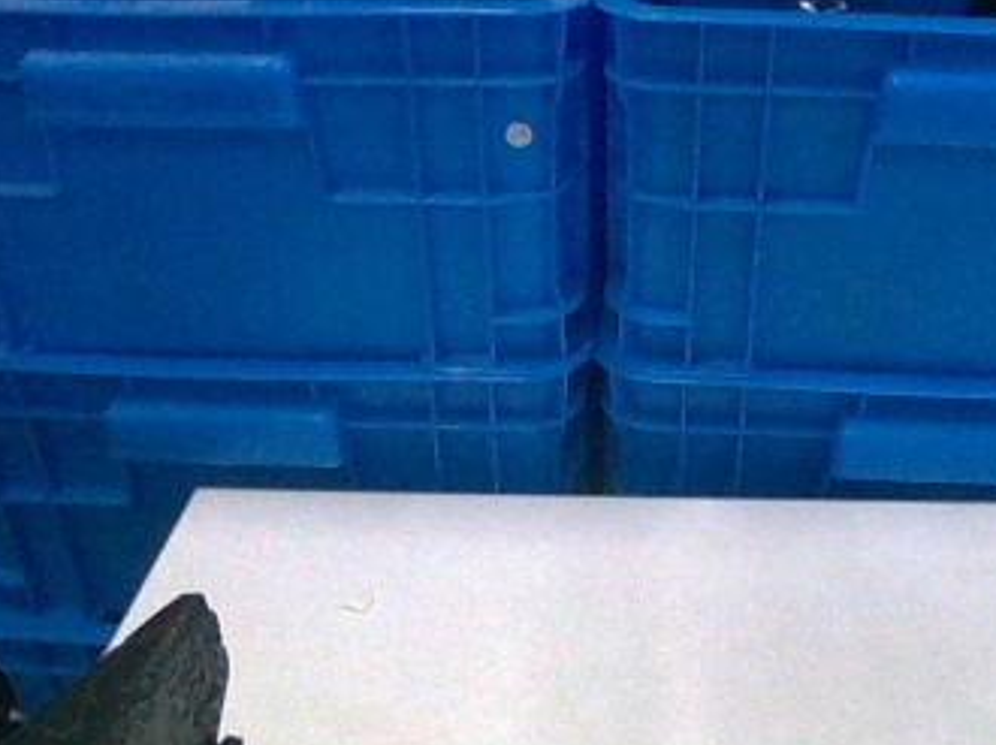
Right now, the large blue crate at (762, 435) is 44 centimeters from the gripper tips.
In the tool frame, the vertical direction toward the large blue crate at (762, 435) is down.
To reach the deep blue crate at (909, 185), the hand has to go right.
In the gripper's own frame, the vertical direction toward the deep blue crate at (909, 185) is down.
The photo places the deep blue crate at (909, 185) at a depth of 48 centimeters.
